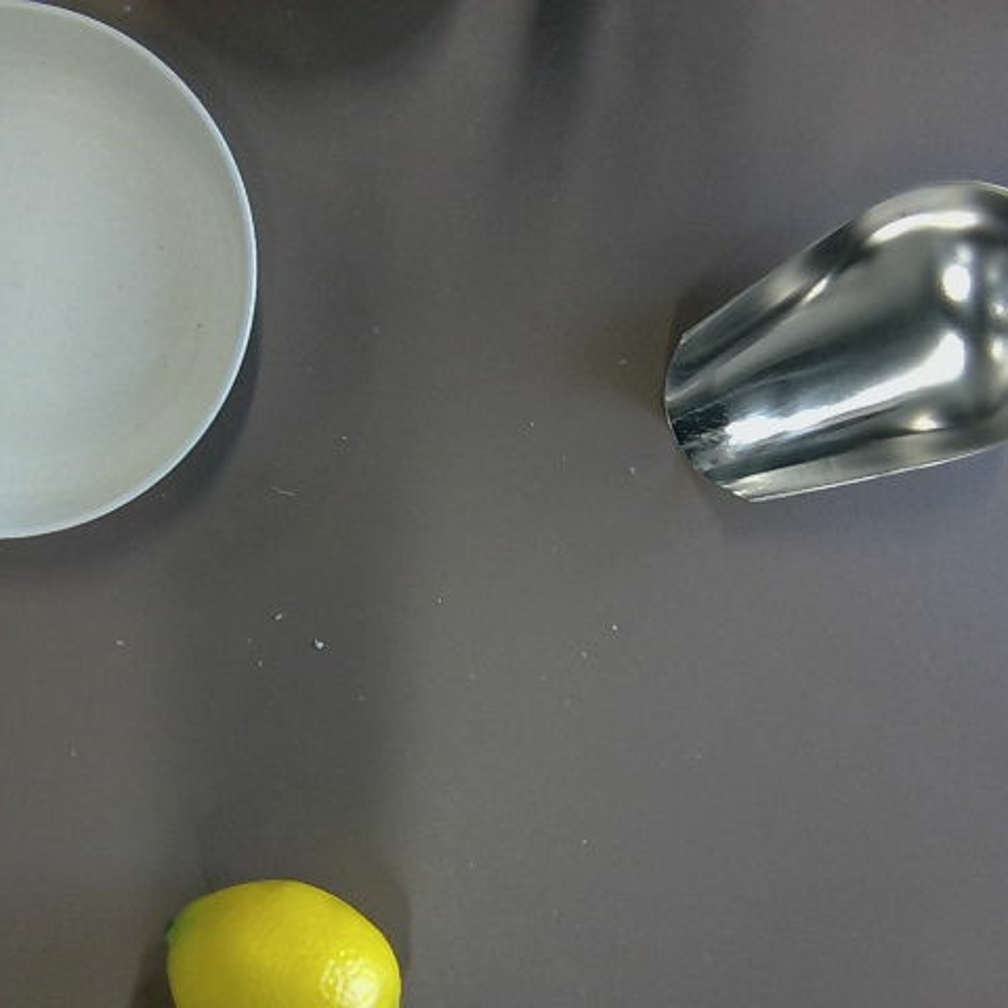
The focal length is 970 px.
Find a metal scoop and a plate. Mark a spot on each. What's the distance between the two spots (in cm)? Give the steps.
Metal scoop: at (925, 334), depth ≈ 35.2 cm
Plate: at (36, 261), depth ≈ 38.5 cm
Offset in the image plane ≈ 33.9 cm
Depth offset = 38.5 − 35.2 = 3.3 cm
Distance = √(offset in the image plane² + depth offset²) = √(33.9² + 3.3²) = 34.1 cm
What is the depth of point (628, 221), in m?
0.383
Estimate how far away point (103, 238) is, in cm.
38.5
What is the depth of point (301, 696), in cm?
39.0
